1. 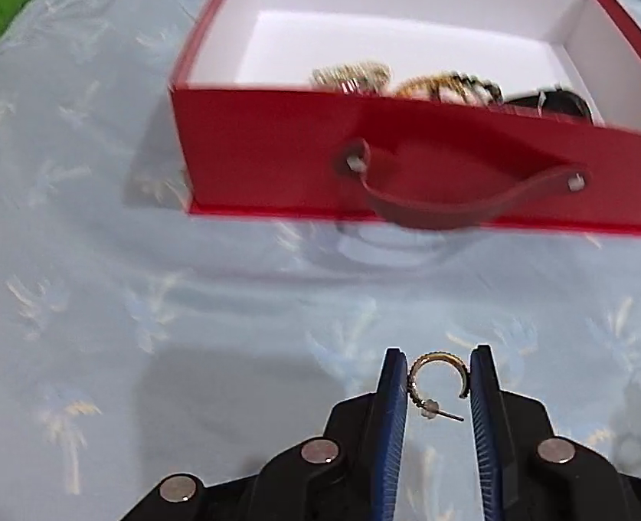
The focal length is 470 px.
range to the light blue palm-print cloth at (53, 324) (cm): 24
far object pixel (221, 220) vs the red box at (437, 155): pixel (221, 220)
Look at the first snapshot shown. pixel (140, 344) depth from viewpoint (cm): 23
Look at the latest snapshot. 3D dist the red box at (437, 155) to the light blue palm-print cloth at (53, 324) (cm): 23
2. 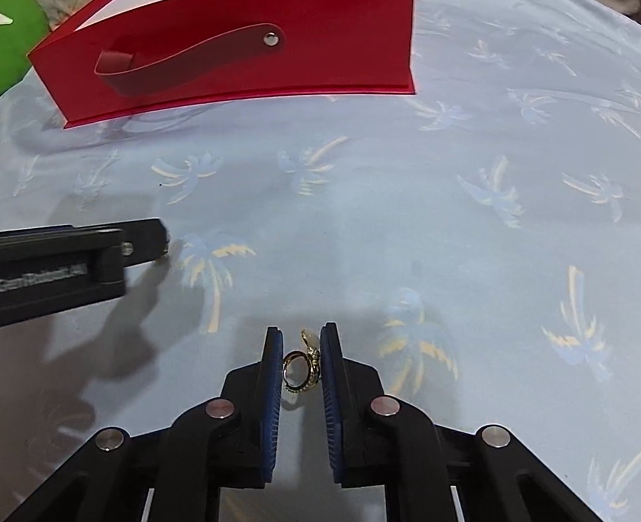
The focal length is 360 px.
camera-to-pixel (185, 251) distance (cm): 18
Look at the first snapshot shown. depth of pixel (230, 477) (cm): 20
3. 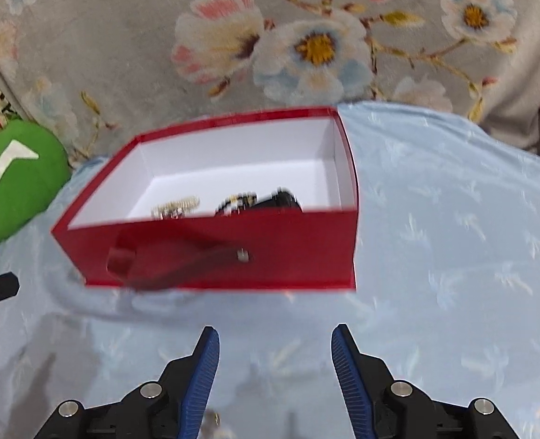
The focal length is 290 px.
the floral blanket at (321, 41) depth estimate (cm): 44
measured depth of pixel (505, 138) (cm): 44
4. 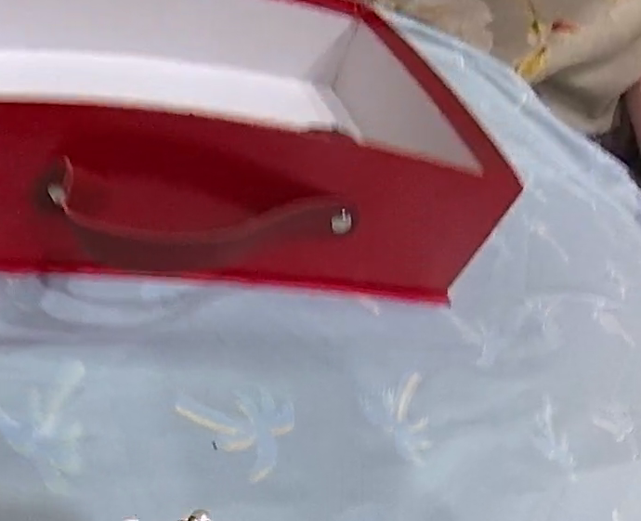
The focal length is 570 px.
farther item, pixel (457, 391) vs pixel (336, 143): pixel (457, 391)
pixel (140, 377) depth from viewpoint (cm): 22
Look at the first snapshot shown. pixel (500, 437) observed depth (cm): 8
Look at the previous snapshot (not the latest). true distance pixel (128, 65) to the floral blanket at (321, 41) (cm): 36
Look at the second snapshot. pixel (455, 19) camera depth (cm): 31
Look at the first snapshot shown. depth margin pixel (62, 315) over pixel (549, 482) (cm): 18
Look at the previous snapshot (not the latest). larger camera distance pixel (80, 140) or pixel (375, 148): pixel (80, 140)
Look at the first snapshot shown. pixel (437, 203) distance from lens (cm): 27
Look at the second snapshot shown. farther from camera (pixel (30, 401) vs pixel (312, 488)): pixel (30, 401)
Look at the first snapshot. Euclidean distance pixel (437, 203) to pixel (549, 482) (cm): 22
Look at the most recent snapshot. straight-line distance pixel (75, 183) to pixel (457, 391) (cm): 21
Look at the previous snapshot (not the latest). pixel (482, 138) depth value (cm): 41
